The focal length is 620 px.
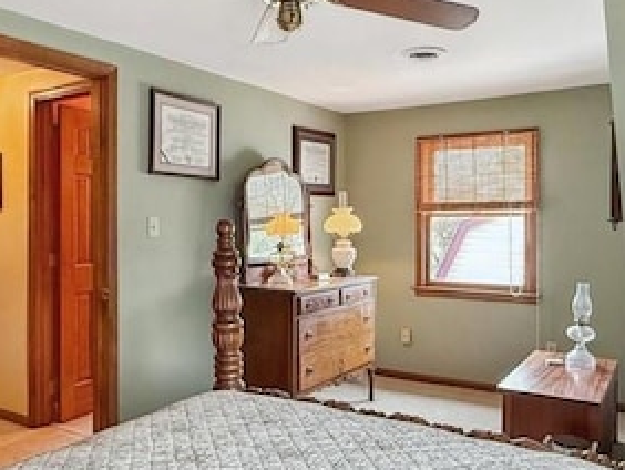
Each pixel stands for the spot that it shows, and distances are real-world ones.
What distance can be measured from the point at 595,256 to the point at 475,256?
88 cm

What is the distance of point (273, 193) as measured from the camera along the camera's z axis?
14.3ft

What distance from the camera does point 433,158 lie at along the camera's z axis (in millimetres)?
4999

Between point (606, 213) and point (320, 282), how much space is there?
6.74ft

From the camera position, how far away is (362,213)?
17.5ft

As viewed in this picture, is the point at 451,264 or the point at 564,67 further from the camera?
the point at 451,264

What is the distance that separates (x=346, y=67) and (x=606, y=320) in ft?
8.20

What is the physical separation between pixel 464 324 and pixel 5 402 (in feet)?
11.1

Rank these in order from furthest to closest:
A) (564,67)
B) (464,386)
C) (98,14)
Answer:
(464,386), (564,67), (98,14)

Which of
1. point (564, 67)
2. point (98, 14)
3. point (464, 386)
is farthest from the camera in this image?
point (464, 386)

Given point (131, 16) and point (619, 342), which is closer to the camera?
point (131, 16)

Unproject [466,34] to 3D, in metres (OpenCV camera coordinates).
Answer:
(0.78, -1.00, 3.18)

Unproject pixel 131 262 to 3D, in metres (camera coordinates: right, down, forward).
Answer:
(-1.00, 0.17, 3.43)

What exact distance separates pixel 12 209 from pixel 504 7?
126 inches

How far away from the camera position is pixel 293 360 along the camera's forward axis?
3687 millimetres

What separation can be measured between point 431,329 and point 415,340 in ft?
0.56

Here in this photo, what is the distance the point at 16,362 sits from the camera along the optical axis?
4.02 metres

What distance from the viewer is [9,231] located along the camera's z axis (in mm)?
4082

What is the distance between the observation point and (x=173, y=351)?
3.68 metres

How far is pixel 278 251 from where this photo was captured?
434 cm

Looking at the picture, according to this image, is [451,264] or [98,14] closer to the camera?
[98,14]

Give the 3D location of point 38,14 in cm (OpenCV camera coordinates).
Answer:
(-127, -102, 294)

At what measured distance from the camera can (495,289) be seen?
473 centimetres
